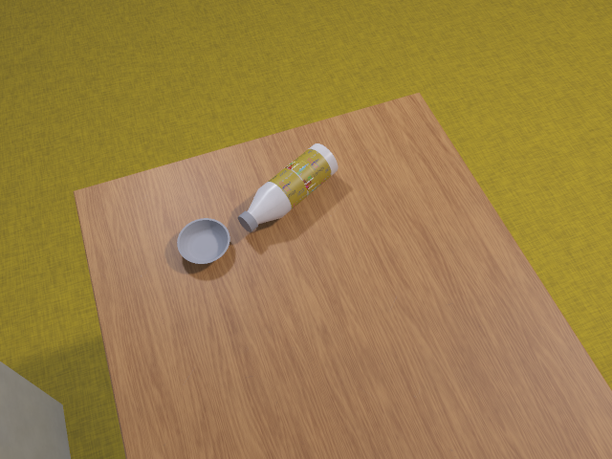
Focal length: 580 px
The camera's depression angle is 59 deg.
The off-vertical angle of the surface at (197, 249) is 89 deg.
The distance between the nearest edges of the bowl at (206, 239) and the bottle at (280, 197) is 0.8 in.
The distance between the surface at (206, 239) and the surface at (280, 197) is 5.1 in.
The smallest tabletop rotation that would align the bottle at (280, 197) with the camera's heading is 45 deg.
